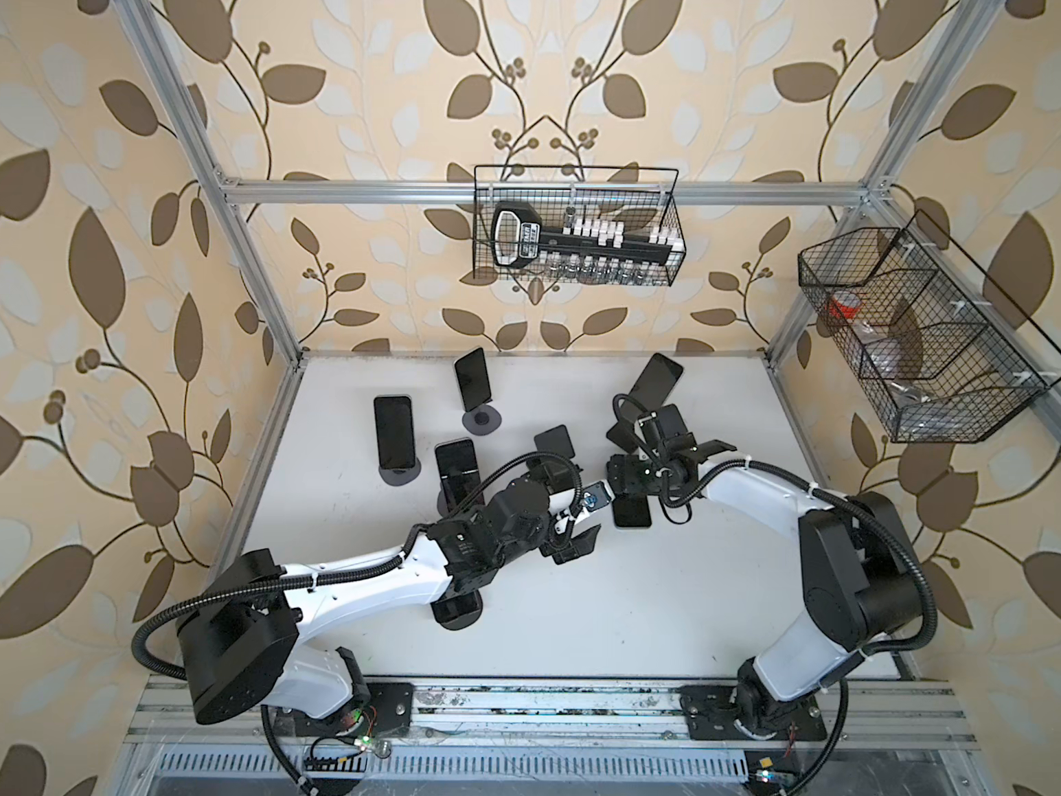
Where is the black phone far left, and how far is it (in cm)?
(395, 424), 95.3 cm
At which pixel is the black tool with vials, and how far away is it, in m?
(518, 235), 0.857 m
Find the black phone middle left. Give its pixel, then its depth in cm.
(458, 465), 88.9 cm
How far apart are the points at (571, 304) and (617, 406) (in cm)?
42.7
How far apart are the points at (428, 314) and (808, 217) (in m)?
0.812
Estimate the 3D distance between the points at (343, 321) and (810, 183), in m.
1.010
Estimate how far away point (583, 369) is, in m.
1.226
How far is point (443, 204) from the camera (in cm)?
97.6
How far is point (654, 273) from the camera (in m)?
0.882
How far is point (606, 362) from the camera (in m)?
1.237
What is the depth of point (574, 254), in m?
0.885
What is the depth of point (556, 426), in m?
0.944
